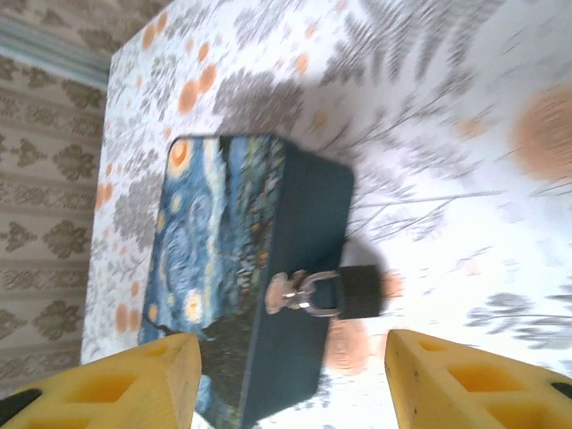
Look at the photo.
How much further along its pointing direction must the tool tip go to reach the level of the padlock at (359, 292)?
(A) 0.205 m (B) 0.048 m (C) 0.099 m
(C) 0.099 m
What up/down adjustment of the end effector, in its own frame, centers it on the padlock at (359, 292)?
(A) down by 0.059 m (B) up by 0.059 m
(A) down by 0.059 m
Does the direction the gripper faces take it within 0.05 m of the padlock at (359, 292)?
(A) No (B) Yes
(A) No
